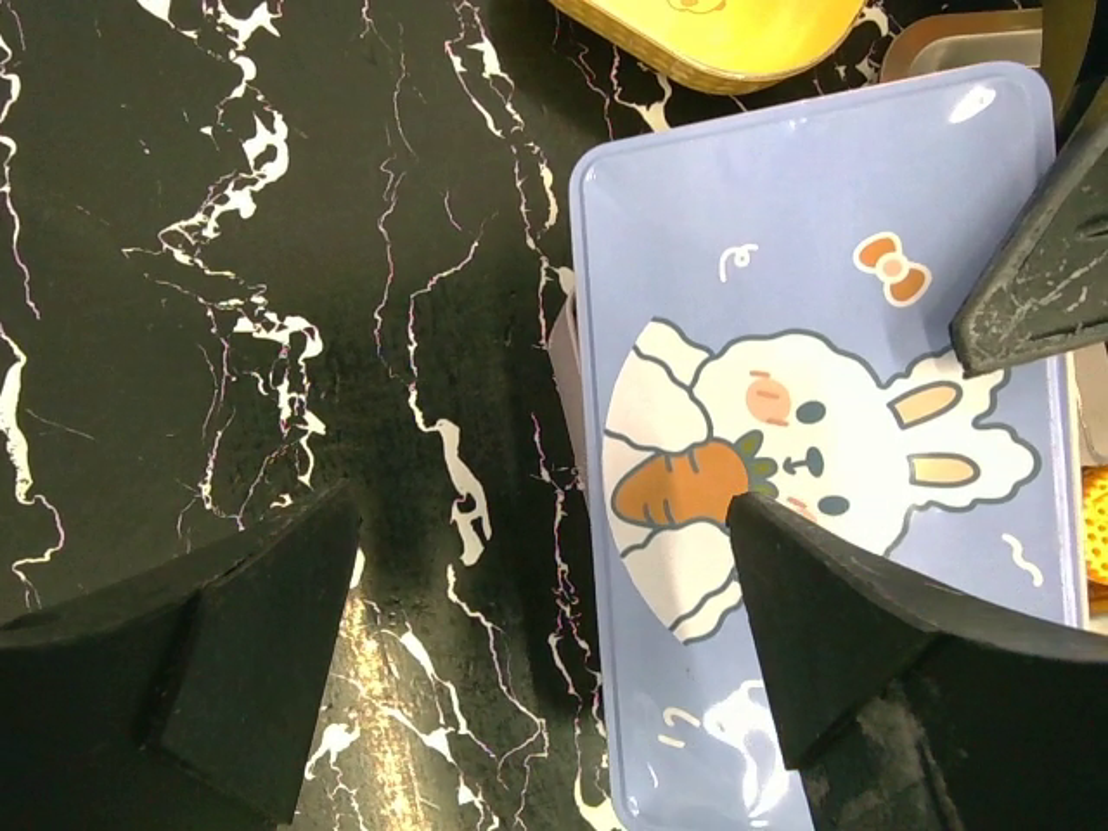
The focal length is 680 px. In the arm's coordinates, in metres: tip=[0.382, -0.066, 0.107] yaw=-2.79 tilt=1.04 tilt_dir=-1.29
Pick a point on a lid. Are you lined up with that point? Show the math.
Lid: pixel (779, 260)
Going straight down, the gripper lands at: (517, 519)
Offset right in the image ≈ 0.058 m
Offset up in the image ≈ 0.063 m
Image right, in the arm's axes = (cos(yaw), sin(yaw)) = (cos(-2.79), sin(-2.79)) = (-0.939, -0.344)
Image up, in the arm's axes = (-sin(yaw), cos(yaw)) = (0.344, -0.939)
Move = offset right * image right + offset up * image up = 0.058 * (-0.939, -0.344) + 0.063 * (0.344, -0.939) = (-0.033, -0.079) m
Target = tip + move = (0.382, -0.066) + (-0.033, -0.079) = (0.349, -0.145) m
Length of the move = sqrt((-0.033)^2 + (-0.079)^2) = 0.086 m
Lined up (within 0.02 m)? 0.086 >= 0.02, so no
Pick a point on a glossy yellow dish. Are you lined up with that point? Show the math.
Glossy yellow dish: pixel (729, 47)
Going straight down, the gripper lands at: (517, 519)
Offset right in the image ≈ 0.082 m
Offset up in the image ≈ 0.191 m
Image right, in the arm's axes = (cos(yaw), sin(yaw)) = (cos(-2.79), sin(-2.79)) = (-0.939, -0.344)
Image up, in the arm's axes = (-sin(yaw), cos(yaw)) = (0.344, -0.939)
Move = offset right * image right + offset up * image up = 0.082 * (-0.939, -0.344) + 0.191 * (0.344, -0.939) = (-0.011, -0.208) m
Target = tip + move = (0.382, -0.066) + (-0.011, -0.208) = (0.371, -0.274) m
Length of the move = sqrt((-0.011)^2 + (-0.208)^2) = 0.208 m
Lined up (within 0.02 m)? 0.208 >= 0.02, so no
